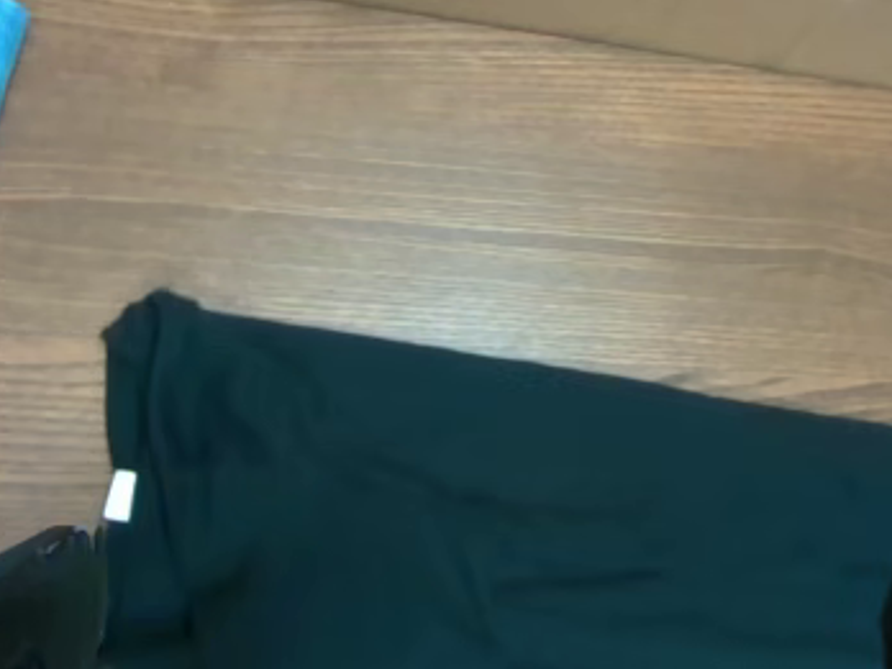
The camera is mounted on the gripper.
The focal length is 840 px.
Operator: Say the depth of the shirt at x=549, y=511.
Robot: About 20 inches
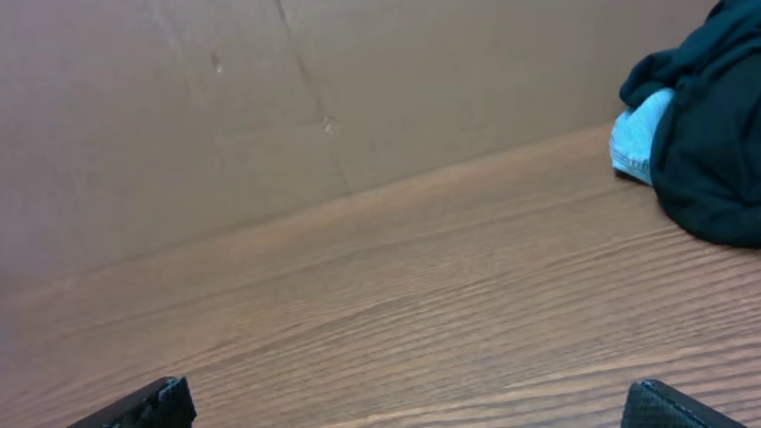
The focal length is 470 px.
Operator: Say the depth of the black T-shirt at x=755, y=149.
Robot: About 13 inches
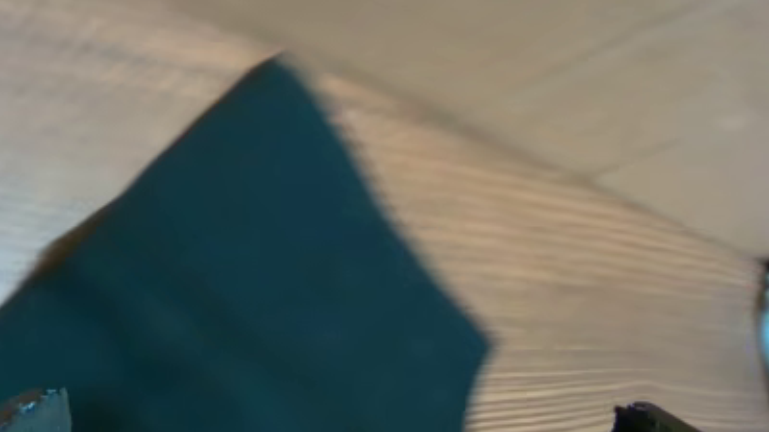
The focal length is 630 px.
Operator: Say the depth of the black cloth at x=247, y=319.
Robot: About 8 inches
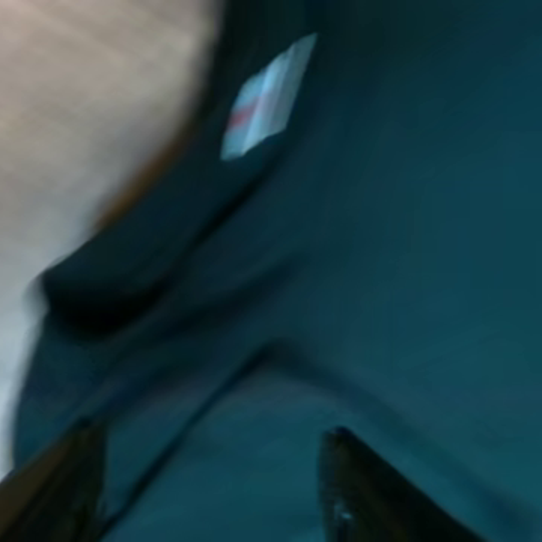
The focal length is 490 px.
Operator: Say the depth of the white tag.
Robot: About 6 inches
